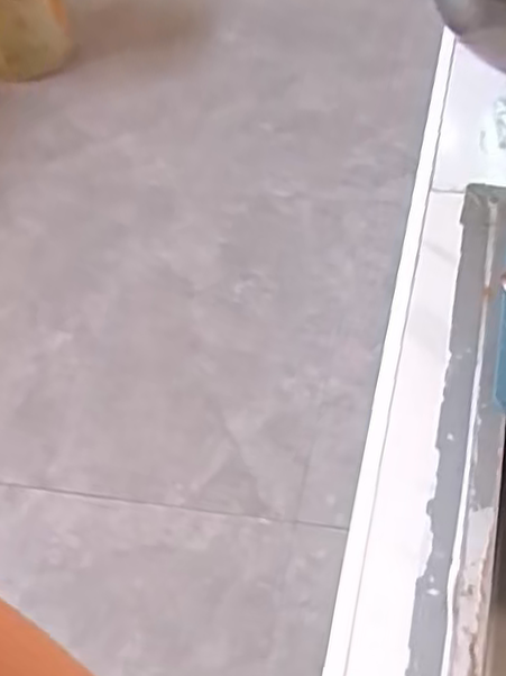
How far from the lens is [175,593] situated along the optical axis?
54.85 inches

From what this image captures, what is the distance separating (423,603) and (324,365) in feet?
3.556

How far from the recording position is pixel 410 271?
24.47 inches

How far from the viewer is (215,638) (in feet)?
4.337

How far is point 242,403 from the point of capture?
62.72 inches

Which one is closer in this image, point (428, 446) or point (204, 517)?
point (428, 446)

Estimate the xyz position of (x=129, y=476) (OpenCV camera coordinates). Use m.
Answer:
(-0.235, 0.267, 1.556)

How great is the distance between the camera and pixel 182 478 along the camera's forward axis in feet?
5.160

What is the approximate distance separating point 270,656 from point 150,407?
59.5cm

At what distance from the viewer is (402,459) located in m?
0.574

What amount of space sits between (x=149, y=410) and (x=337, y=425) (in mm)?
390

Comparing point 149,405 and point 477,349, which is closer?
point 477,349

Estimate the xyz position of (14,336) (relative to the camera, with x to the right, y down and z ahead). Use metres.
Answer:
(-0.553, 0.005, 1.986)

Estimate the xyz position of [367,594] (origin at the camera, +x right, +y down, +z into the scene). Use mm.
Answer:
(79, 179, 542)

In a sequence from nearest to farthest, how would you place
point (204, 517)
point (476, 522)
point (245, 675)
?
point (476, 522) < point (245, 675) < point (204, 517)

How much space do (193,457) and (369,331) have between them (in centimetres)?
42.2

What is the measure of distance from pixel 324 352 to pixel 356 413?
14.1 centimetres

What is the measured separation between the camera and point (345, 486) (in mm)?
1456

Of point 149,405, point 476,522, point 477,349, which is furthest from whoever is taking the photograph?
point 149,405

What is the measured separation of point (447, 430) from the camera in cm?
59.5

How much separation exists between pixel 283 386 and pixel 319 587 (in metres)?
0.427

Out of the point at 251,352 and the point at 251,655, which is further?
the point at 251,352

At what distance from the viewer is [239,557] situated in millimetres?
1402
